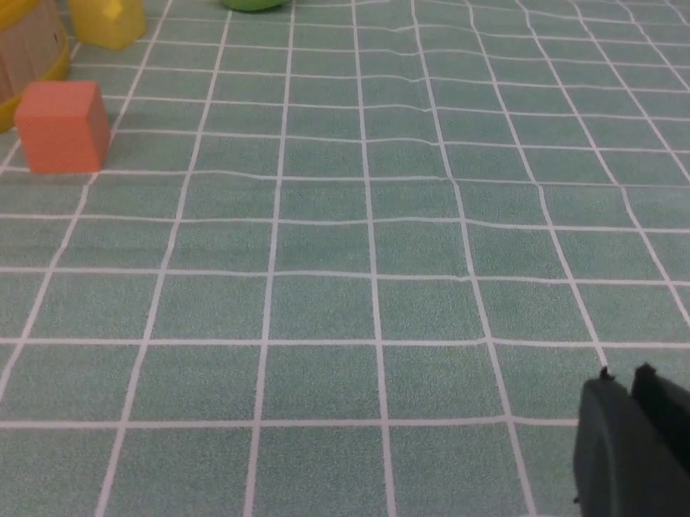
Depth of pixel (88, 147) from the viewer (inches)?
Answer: ~13.7 inches
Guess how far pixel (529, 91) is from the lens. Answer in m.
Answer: ~0.438 meters
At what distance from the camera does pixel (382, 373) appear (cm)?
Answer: ~26.1 centimeters
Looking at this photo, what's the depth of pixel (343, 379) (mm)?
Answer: ~259 millimeters
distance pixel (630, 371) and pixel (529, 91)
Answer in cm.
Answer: ~23.5 centimeters
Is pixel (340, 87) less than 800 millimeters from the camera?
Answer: Yes
